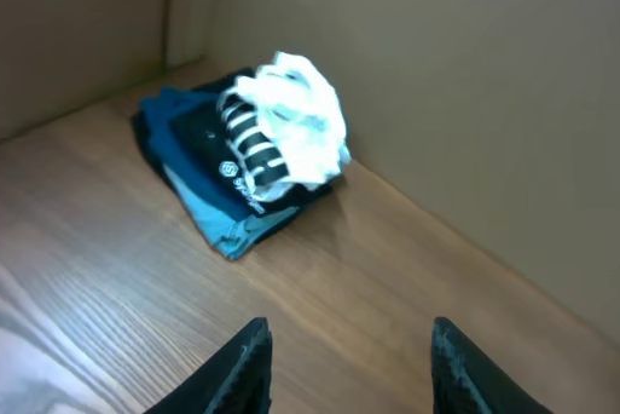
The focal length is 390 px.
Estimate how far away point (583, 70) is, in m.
0.572
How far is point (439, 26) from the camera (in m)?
0.632
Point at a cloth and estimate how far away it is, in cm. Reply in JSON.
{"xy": [197, 127], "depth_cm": 58.5}
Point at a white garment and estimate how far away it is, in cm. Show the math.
Pixel: (290, 95)
Endpoints: (279, 52), (300, 183)
Apparent size = √((300 - 279)² + (183 - 52)²) = 133 px
True size ≈ 19.7 cm
Depth = focal length × true size / apparent size = 390 × 19.7 / 133 = 57.8 cm
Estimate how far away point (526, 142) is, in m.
0.668
